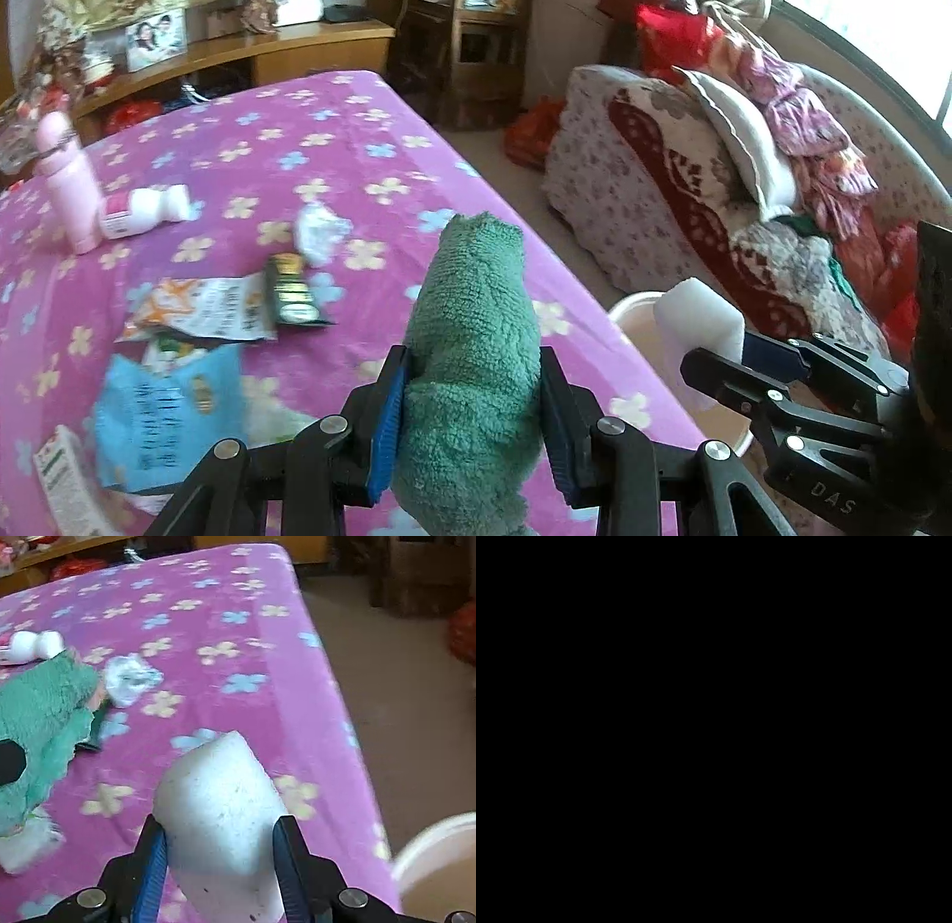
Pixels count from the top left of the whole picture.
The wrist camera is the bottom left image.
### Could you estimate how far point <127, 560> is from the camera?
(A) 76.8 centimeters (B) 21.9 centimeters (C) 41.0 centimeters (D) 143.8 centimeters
(D) 143.8 centimeters

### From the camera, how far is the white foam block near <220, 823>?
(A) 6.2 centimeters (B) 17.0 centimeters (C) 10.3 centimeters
(C) 10.3 centimeters

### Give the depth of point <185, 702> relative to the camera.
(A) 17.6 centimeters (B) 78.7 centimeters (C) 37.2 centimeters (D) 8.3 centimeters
(C) 37.2 centimeters

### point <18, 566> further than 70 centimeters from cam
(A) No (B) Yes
(B) Yes

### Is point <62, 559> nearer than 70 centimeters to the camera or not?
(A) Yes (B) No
(B) No

